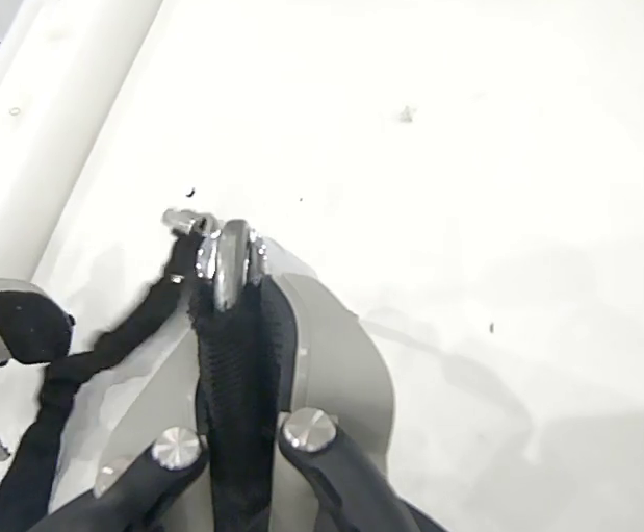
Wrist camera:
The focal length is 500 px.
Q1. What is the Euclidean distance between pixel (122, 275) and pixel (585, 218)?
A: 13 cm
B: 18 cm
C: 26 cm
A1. C: 26 cm

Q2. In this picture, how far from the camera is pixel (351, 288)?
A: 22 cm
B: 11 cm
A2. A: 22 cm

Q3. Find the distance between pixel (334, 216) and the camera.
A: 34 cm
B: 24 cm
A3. B: 24 cm

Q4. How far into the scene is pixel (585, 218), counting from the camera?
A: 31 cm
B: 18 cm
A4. B: 18 cm

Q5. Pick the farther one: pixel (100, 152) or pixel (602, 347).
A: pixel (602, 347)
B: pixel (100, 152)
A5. B: pixel (100, 152)

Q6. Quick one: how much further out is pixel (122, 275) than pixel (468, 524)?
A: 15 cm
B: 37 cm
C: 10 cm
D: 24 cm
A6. A: 15 cm

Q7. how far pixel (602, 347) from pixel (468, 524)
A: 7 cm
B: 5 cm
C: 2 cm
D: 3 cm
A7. A: 7 cm

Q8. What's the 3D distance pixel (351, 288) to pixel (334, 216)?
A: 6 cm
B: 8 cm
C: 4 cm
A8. C: 4 cm

